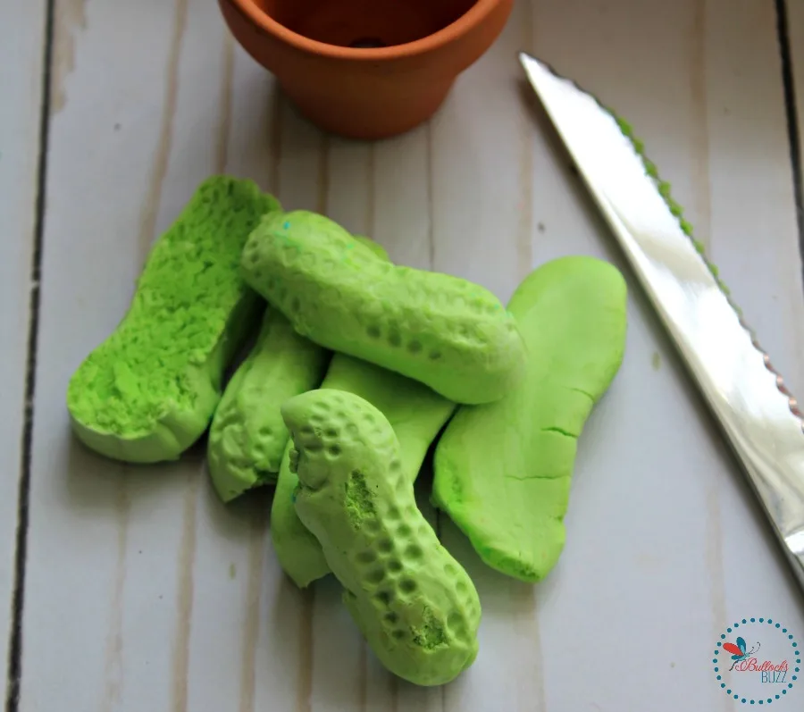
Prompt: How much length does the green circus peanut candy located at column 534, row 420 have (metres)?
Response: 0.052m

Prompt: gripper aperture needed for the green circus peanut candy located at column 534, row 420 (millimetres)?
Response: 19mm

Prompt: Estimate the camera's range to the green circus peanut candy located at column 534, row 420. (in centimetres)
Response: 21.5cm

